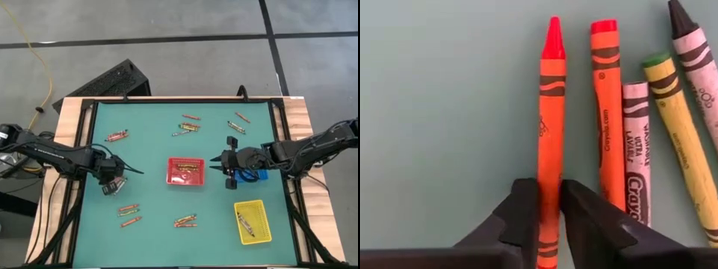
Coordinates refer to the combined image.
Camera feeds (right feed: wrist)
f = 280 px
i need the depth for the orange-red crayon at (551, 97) about 8.7 cm
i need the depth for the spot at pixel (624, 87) about 8.8 cm
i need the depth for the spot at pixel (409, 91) about 9.2 cm
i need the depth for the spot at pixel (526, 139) about 9.8 cm
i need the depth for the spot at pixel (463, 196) about 10.1 cm
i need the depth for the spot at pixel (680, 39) about 8.8 cm
